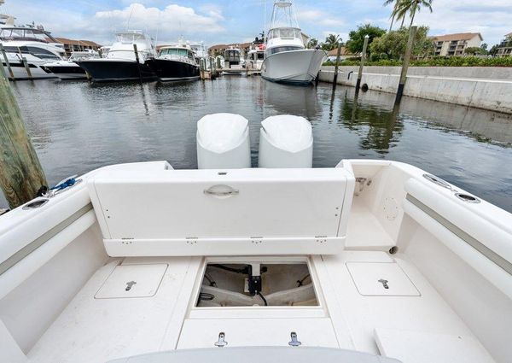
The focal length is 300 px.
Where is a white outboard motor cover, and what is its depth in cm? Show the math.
Pixel: (223, 142)
Opposite edges: (218, 114), (227, 167)
Size in the image = sqrt((227 - 218)^2 + (167 - 114)^2) = 54 px
Actual size: about 60.7 cm
Distance from the camera = focal length * actual size / size in the image = 300 * 60.7 / 54 = 337.2 cm
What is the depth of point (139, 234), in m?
2.599
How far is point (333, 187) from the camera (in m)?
2.458
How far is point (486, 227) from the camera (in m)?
2.025
